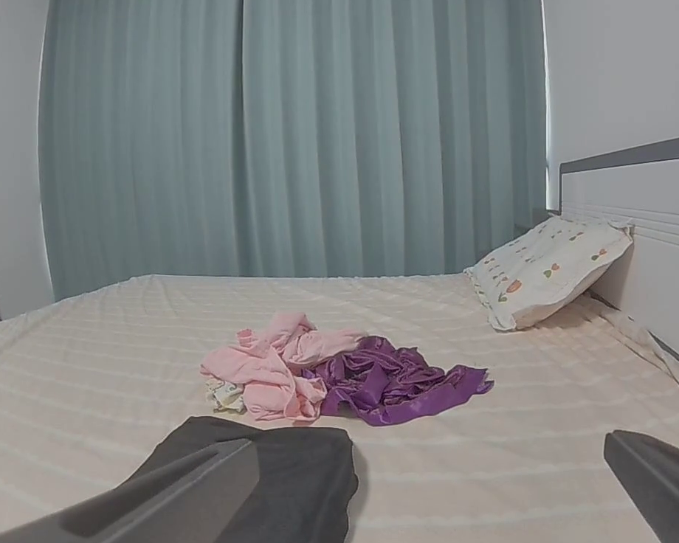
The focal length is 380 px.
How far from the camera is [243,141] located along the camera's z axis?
2.03 m

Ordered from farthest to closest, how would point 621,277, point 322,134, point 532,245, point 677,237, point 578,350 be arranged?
point 322,134 > point 532,245 > point 621,277 > point 578,350 > point 677,237

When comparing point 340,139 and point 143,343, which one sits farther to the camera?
point 340,139

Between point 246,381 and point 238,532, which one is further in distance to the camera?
point 246,381

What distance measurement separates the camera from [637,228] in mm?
723

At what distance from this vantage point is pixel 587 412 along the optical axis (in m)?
0.51

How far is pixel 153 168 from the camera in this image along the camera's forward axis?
2.20 m

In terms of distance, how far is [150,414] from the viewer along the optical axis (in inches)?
25.79

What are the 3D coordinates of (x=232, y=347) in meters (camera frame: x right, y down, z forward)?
(-0.208, 0.145, 0.736)

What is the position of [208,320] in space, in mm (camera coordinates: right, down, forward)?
(-405, 151, 1180)

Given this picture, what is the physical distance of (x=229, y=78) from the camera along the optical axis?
1.96m

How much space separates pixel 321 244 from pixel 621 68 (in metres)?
1.55

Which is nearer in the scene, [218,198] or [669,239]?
[669,239]

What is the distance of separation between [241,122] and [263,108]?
15.6 centimetres

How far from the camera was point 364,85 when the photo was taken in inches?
70.57

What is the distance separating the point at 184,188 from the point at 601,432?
225.2 cm

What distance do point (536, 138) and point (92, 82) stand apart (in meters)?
2.75

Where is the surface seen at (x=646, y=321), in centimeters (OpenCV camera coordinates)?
(68.6, 12.3, 68.9)

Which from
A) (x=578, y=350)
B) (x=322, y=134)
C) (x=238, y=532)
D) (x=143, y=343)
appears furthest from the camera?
(x=322, y=134)

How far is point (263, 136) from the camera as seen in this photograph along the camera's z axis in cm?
197.8

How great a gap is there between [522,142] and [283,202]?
1260 millimetres

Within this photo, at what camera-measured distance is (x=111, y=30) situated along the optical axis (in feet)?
6.93

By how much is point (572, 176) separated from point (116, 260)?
8.622ft
